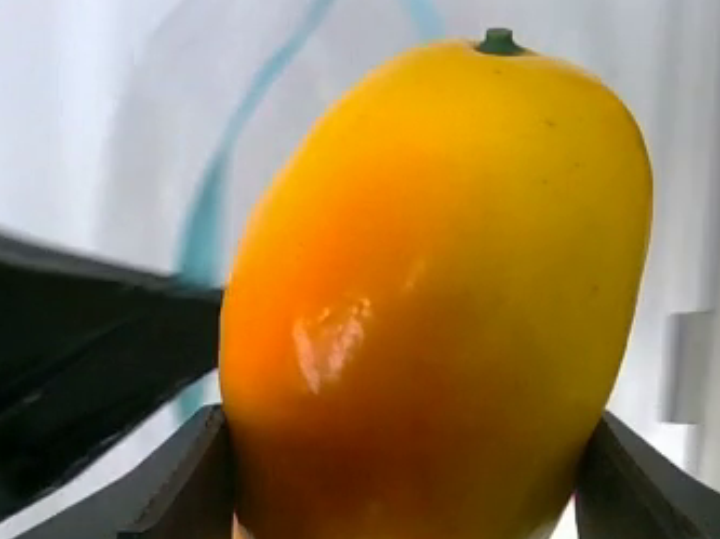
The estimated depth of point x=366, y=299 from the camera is 108 millimetres.
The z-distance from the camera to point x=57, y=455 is 219 millimetres.
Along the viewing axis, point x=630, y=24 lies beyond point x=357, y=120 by 231 millimetres.
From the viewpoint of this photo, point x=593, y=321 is 114 millimetres away.
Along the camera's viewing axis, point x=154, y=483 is 106 millimetres out.
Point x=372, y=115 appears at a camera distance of 116 millimetres.
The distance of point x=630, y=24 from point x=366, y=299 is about 285 millimetres.
